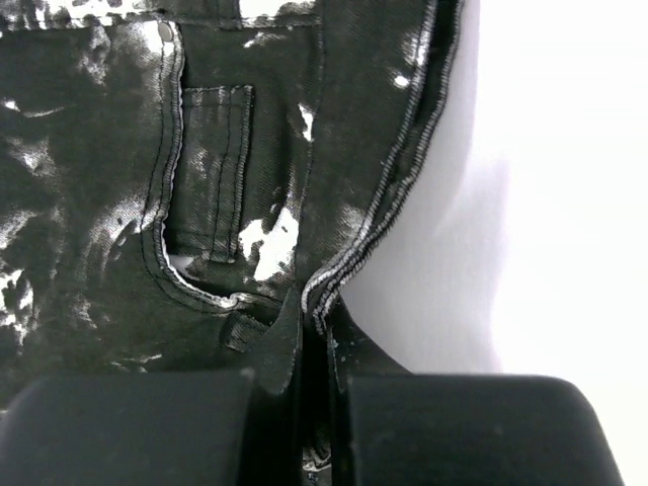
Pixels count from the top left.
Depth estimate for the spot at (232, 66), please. 16.2 centimeters.
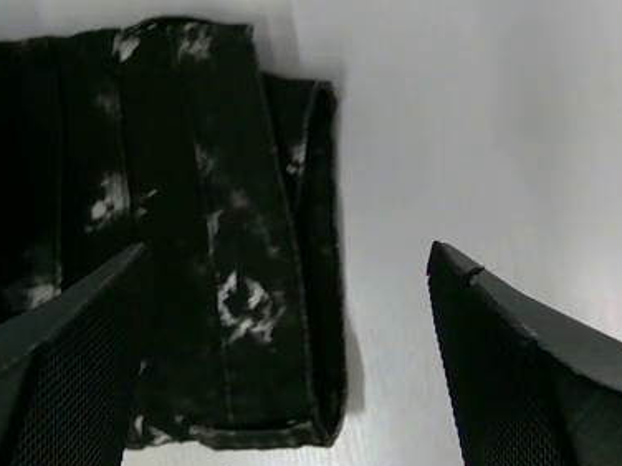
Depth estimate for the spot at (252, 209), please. 28.3 centimeters.
